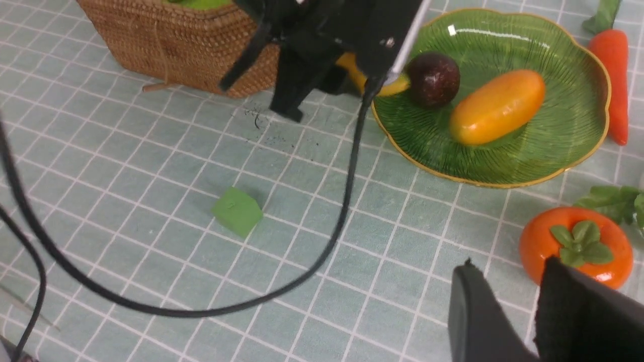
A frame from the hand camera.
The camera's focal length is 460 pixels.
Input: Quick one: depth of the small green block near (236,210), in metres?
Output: The range from the camera to the small green block near (236,210) is 0.474 m.
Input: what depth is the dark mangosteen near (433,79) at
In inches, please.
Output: The dark mangosteen near (433,79) is at a depth of 19.6 in.
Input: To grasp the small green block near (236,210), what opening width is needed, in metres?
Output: The breadth of the small green block near (236,210) is about 0.049 m.
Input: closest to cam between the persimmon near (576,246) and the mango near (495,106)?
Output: Comparing the persimmon near (576,246) with the mango near (495,106), the nearer to the camera is the persimmon.
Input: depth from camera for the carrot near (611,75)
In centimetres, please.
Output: The camera is separated from the carrot near (611,75) by 50.1 cm.
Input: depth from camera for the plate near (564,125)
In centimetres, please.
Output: The estimated depth of the plate near (564,125) from the camera is 50.6 cm.
